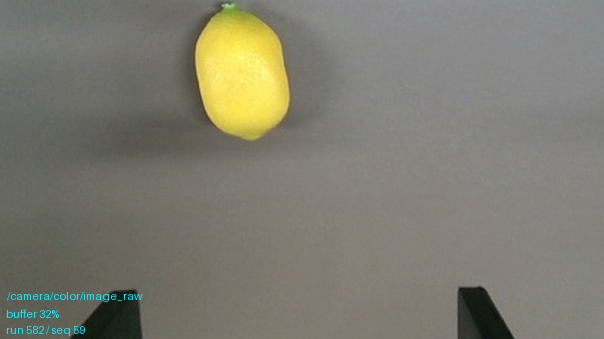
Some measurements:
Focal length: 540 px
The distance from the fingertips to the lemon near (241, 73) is 18.9cm.
